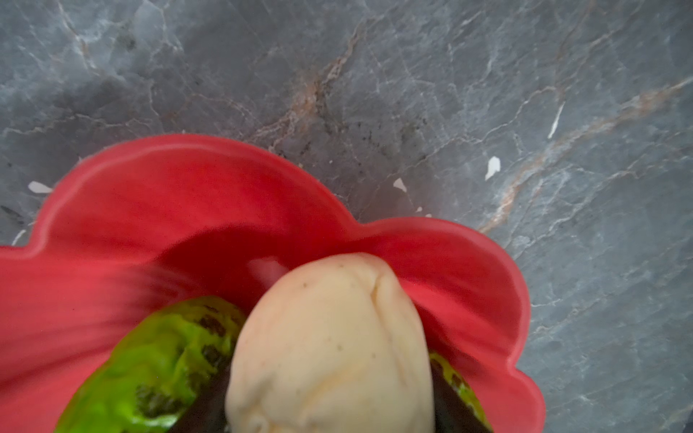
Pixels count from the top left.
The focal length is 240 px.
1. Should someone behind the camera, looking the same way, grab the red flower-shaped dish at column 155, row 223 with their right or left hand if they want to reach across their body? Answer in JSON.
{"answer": "right"}
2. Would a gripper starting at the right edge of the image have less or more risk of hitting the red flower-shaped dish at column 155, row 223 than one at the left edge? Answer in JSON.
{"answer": "less"}
